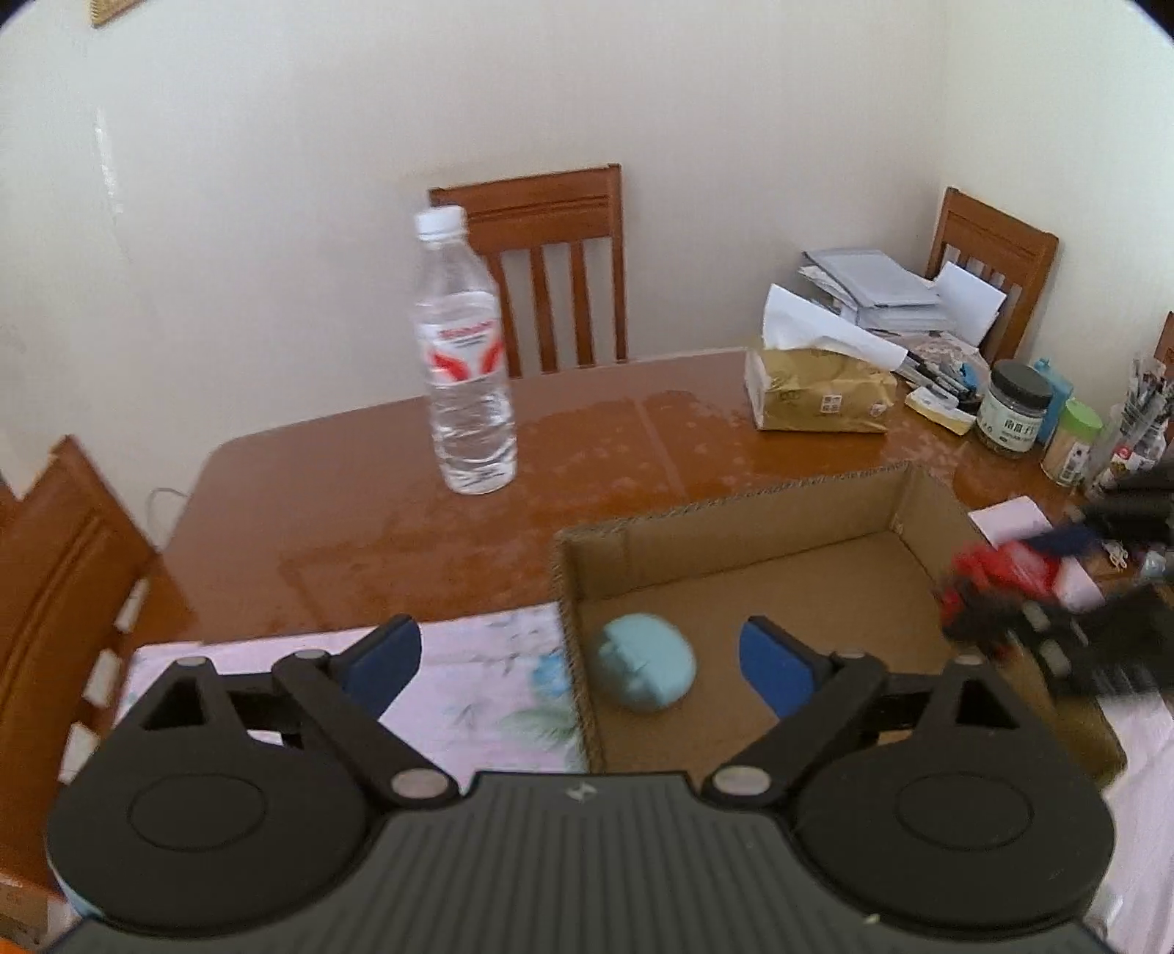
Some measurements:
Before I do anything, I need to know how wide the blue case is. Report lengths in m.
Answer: 0.056
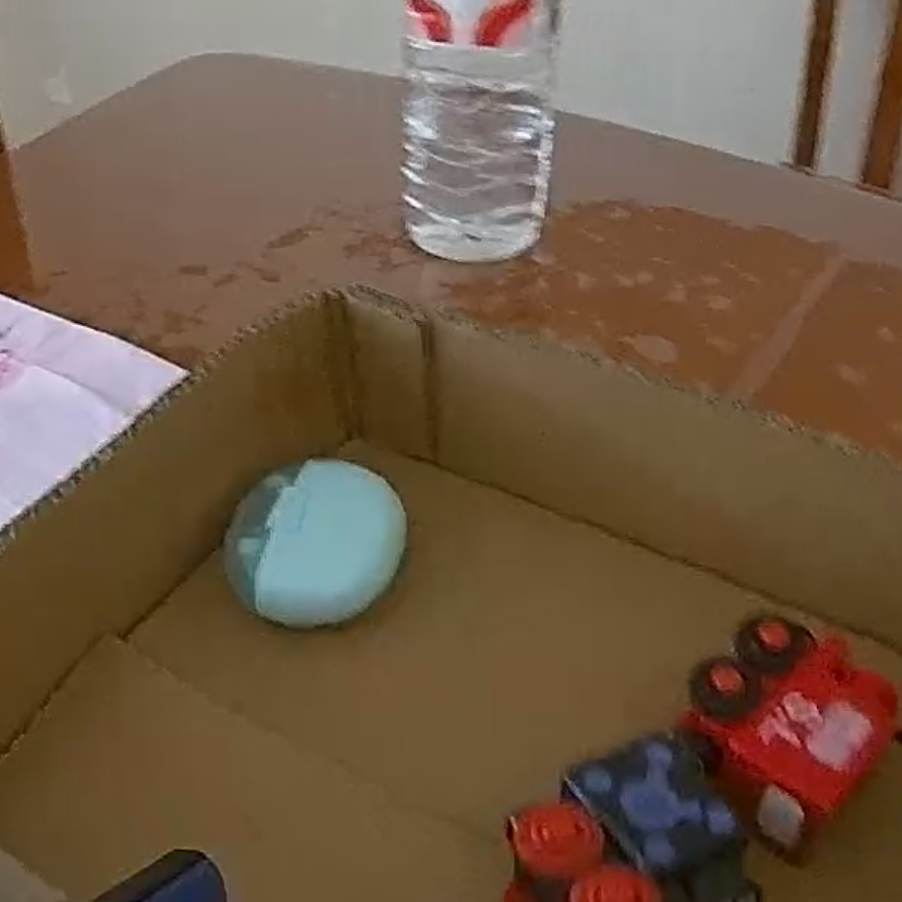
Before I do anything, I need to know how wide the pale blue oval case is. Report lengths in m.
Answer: 0.053
